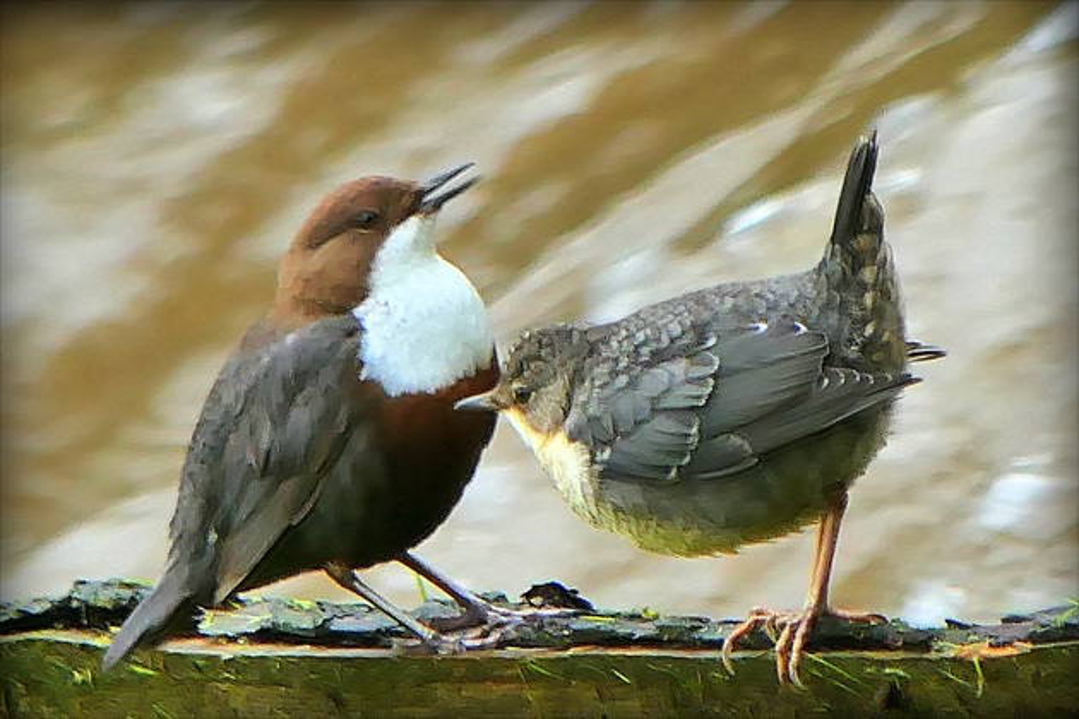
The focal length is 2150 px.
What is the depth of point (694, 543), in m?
0.585
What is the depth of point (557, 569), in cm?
69.0
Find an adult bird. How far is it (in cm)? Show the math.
Pixel: (336, 416)
Endpoints: (110, 666), (470, 163)
Span in pixels = sqrt((470 - 110)**2 + (666 - 163)**2) = 619 px
True span ~ 17.0 cm
Depth = focal length * true span / span in pixels = 2150 * 17.0 / 619 = 59.0 cm
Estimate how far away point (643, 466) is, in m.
0.579
